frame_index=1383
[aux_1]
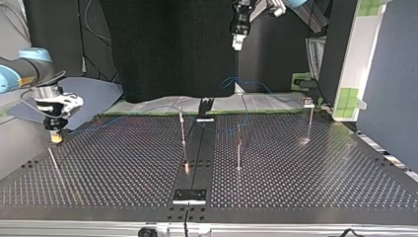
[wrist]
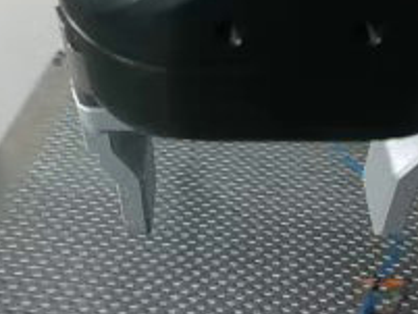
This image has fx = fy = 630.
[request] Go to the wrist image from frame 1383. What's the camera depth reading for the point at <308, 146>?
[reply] approximately 36.3 inches
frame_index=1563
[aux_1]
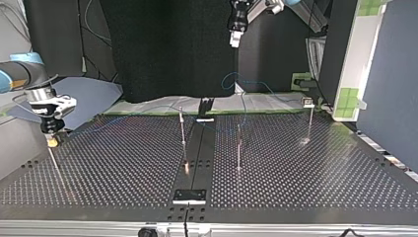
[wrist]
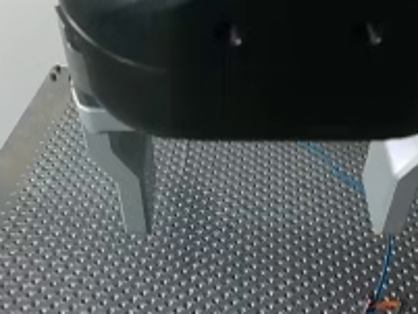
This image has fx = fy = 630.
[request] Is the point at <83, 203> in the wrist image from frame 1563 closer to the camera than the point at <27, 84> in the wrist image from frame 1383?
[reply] yes
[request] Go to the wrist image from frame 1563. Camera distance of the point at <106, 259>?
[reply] approximately 28.7 inches
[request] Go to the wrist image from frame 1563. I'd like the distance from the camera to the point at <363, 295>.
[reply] approximately 27.8 inches
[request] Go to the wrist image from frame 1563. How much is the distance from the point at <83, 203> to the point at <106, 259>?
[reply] approximately 4.3 inches
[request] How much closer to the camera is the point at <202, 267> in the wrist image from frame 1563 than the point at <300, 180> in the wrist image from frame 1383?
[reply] 4.9 inches
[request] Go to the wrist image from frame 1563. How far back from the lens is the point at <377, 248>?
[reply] approximately 30.5 inches
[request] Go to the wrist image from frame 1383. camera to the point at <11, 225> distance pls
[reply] approximately 29.3 inches
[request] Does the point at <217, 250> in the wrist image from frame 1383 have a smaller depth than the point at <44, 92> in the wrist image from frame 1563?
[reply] yes
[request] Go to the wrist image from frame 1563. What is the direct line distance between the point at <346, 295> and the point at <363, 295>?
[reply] approximately 0.8 inches
